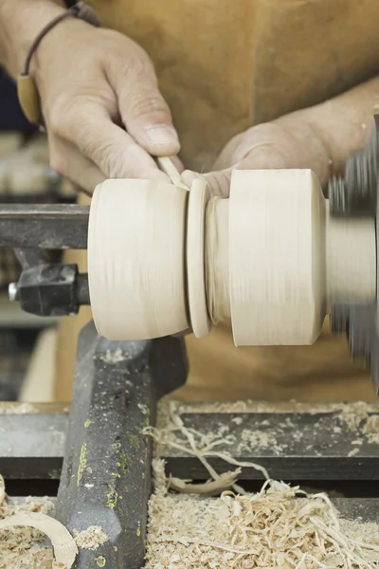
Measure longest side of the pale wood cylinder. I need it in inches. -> 7.3
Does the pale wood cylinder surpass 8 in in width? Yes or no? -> no
